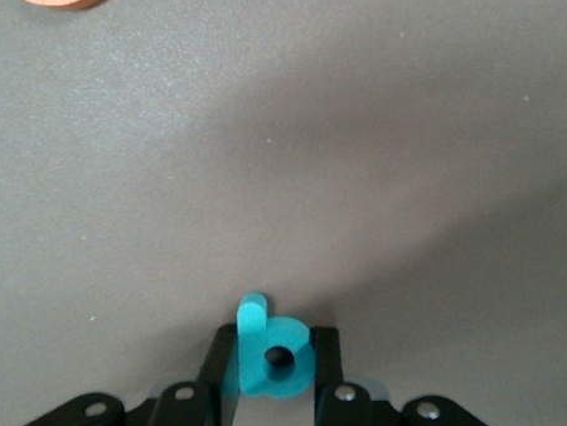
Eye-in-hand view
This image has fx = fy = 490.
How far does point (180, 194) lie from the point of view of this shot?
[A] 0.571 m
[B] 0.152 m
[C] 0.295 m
B

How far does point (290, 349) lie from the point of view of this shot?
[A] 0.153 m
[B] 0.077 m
A

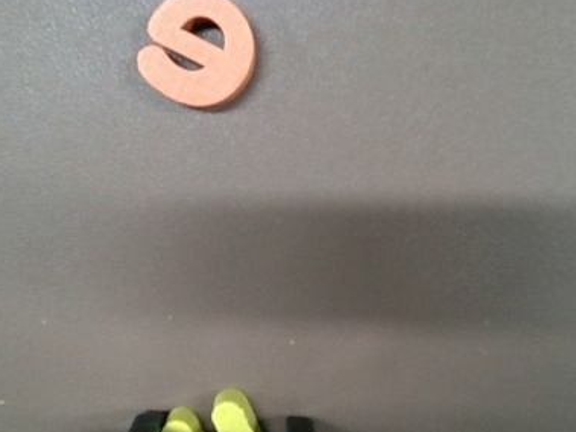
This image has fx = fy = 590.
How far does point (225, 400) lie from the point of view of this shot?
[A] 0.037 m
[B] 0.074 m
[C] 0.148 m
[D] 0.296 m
C

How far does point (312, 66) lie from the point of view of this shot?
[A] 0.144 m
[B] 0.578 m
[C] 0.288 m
A

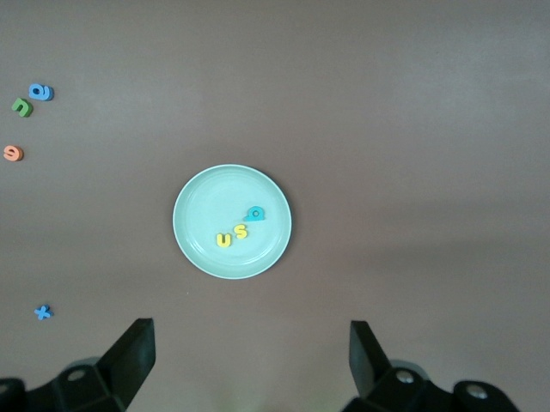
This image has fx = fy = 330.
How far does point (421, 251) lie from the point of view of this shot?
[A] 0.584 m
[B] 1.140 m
A

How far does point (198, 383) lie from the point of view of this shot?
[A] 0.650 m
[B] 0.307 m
A

